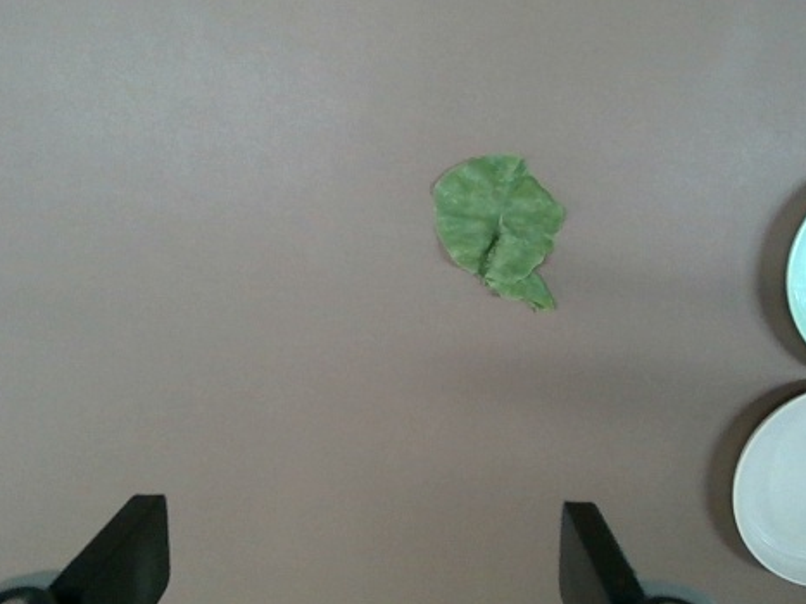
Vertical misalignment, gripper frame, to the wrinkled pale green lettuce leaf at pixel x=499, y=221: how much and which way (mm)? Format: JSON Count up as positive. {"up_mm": 77}
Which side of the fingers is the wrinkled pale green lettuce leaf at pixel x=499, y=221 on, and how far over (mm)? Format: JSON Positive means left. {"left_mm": -89}
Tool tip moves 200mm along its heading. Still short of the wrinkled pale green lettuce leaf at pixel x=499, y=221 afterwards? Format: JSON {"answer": true}
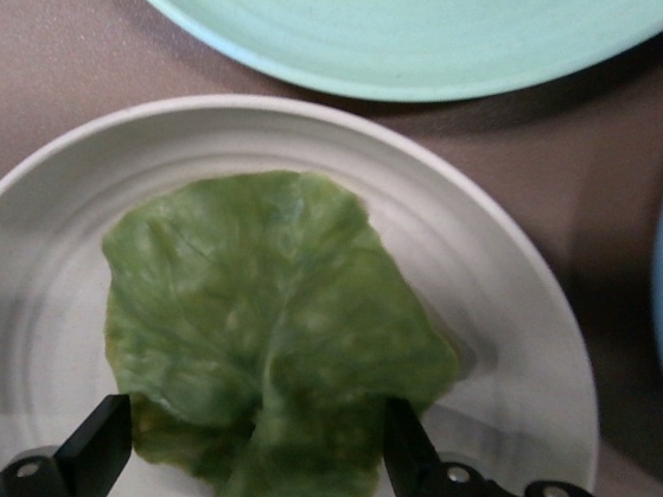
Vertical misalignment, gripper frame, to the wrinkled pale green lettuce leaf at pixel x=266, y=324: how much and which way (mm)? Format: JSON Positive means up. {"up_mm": 44}
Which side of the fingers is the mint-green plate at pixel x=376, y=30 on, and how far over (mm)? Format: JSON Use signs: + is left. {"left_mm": -33}
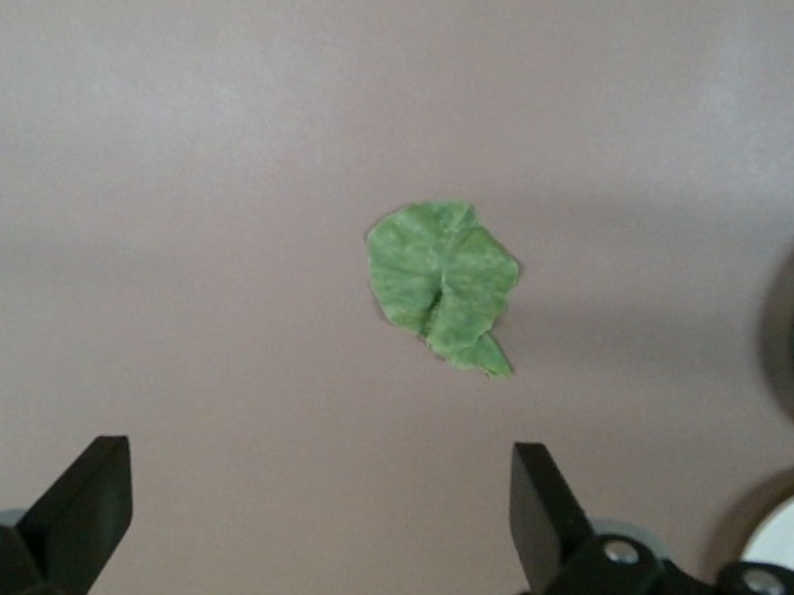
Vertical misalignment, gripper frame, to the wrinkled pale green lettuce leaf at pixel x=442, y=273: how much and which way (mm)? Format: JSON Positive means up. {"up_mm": 3}
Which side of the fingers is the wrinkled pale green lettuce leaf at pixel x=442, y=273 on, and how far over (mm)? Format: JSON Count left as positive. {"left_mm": -68}
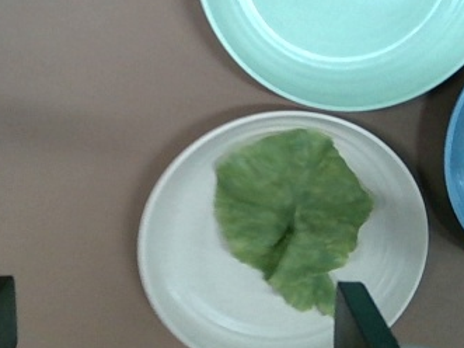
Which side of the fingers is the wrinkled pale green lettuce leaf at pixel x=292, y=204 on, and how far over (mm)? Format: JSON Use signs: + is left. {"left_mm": -65}
